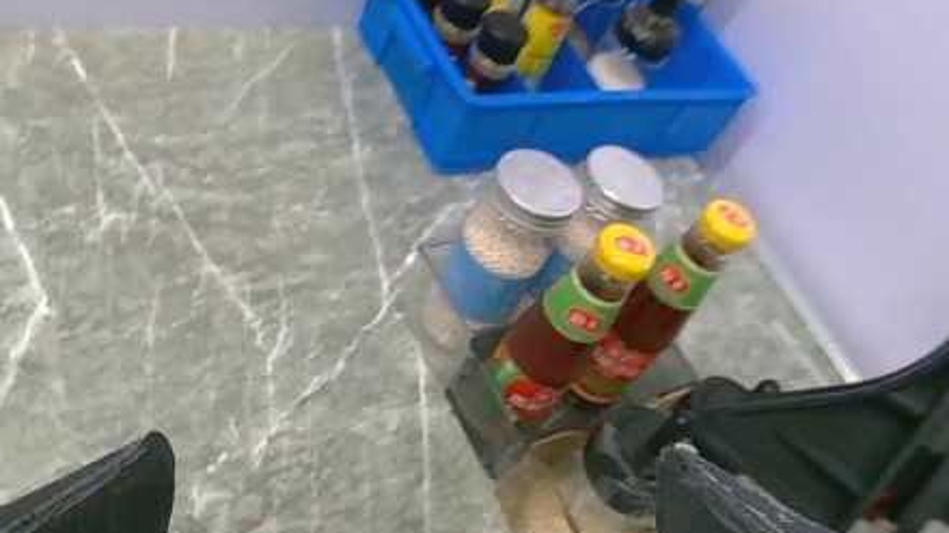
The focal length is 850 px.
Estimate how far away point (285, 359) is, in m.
0.57
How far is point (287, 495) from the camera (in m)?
0.52
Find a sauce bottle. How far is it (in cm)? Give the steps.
Location: (542, 357)
Edges: (544, 298), (599, 340)
Span in pixels = √((599 - 544)² + (340 - 298)²) = 69 px
Real span ≈ 4.0 cm
Depth = focal length × real span / span in pixels = 850 × 4.0 / 69 = 49.3 cm
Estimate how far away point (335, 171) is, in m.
0.68
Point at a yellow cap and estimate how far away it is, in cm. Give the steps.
Location: (624, 251)
Edges: (598, 240), (650, 266)
Span in pixels = √((650 - 598)² + (266 - 240)²) = 58 px
Real span ≈ 3.1 cm
Depth = focal length × real span / span in pixels = 850 × 3.1 / 58 = 45.4 cm
